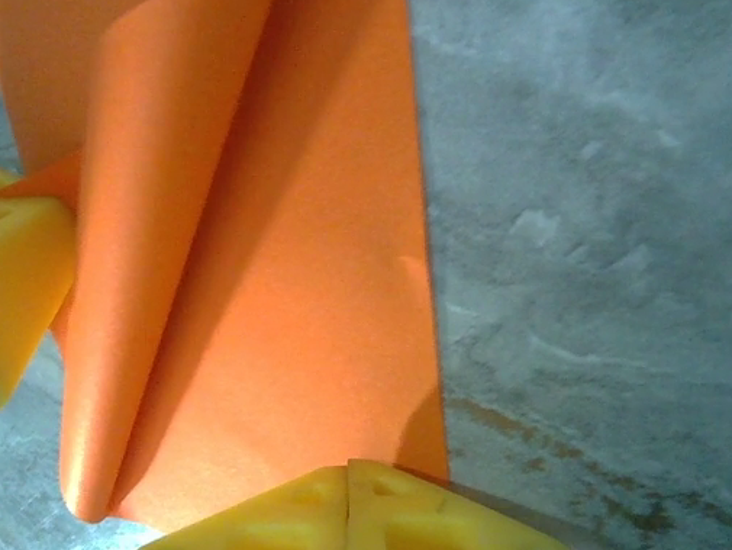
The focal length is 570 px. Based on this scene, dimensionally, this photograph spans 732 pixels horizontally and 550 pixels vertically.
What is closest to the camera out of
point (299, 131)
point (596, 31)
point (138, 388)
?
point (596, 31)

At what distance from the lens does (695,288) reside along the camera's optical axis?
64 millimetres

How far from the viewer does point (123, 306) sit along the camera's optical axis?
9.6 centimetres

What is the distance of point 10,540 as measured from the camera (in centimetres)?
19.2

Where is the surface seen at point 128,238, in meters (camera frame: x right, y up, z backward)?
(-0.038, 0.006, -0.089)

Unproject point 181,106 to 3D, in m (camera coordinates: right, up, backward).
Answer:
(-0.026, 0.023, -0.078)

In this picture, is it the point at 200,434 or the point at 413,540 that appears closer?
the point at 413,540

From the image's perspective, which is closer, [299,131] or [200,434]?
[299,131]

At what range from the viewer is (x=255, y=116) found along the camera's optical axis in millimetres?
85

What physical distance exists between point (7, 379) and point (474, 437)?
8.7 centimetres

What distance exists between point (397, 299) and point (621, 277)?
1.16 inches

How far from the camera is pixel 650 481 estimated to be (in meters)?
0.072

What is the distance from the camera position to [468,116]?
7.1 centimetres

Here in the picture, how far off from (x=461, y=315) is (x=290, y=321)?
0.029 meters

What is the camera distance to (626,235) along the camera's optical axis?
0.066 metres

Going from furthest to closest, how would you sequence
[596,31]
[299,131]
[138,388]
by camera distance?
[138,388]
[299,131]
[596,31]

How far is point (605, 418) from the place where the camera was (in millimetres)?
72

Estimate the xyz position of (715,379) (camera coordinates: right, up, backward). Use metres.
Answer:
(0.039, -0.012, -0.065)

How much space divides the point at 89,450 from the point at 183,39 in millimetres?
88

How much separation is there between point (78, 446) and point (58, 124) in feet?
0.222

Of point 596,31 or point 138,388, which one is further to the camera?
point 138,388

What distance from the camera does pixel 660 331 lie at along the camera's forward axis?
0.218 feet

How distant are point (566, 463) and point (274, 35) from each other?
0.072m
